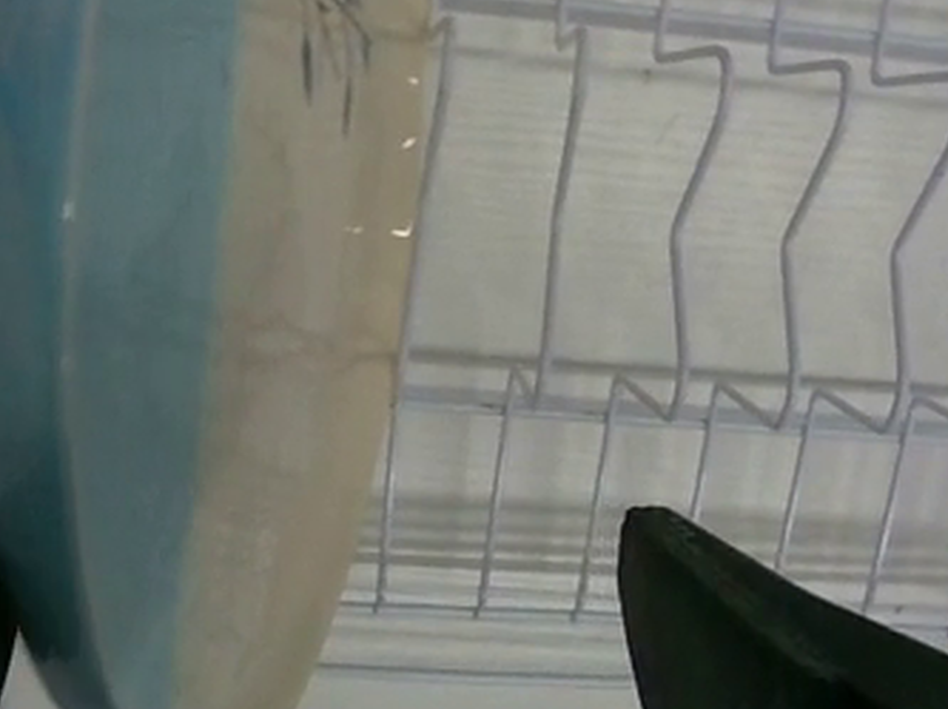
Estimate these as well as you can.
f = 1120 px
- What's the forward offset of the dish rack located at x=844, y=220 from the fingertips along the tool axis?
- Around 6.7 in to go.
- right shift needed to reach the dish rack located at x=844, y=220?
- Yes
